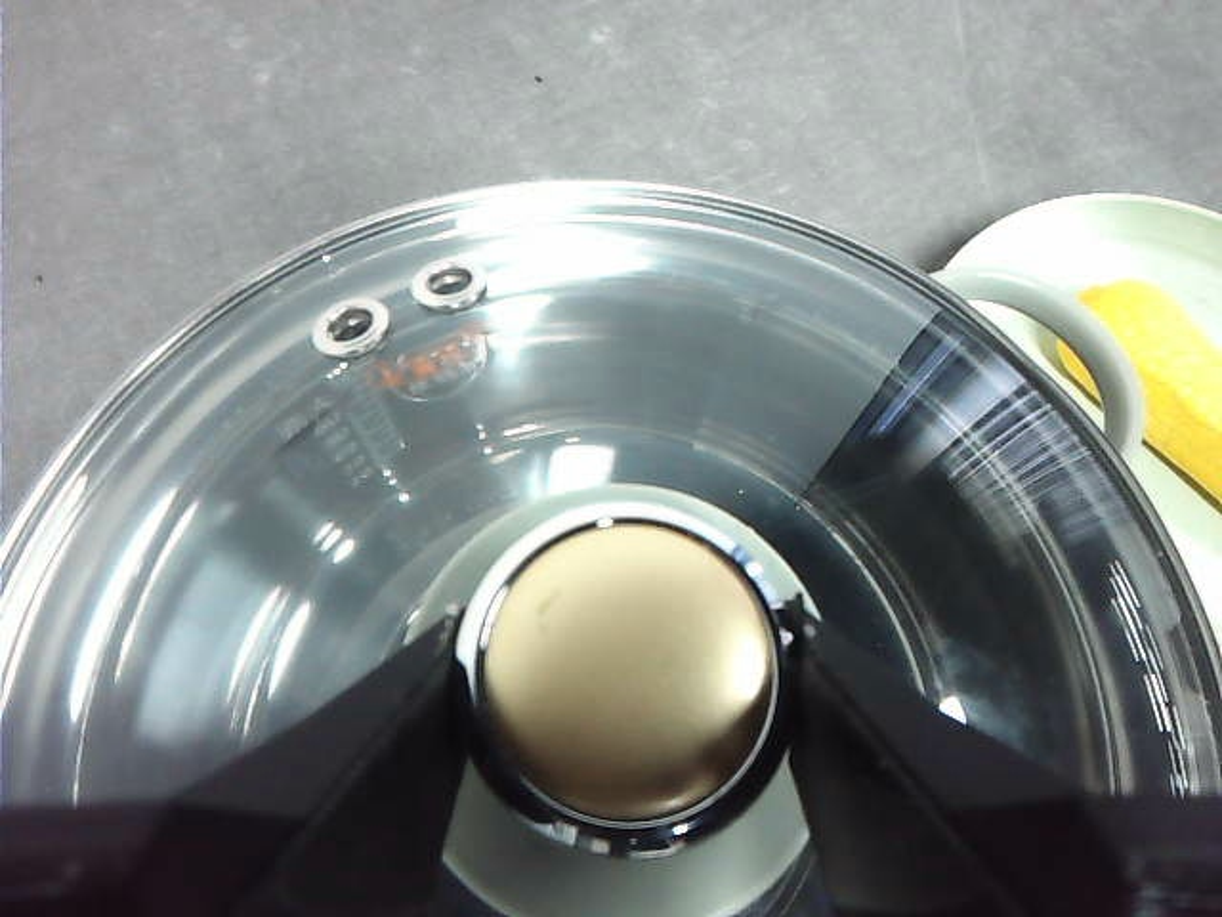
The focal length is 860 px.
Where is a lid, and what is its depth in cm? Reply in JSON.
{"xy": [464, 367], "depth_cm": 18.9}
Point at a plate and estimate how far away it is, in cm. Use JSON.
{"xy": [1075, 243], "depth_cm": 38.7}
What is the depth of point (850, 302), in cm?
19.1
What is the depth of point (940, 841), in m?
0.082
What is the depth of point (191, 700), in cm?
17.4
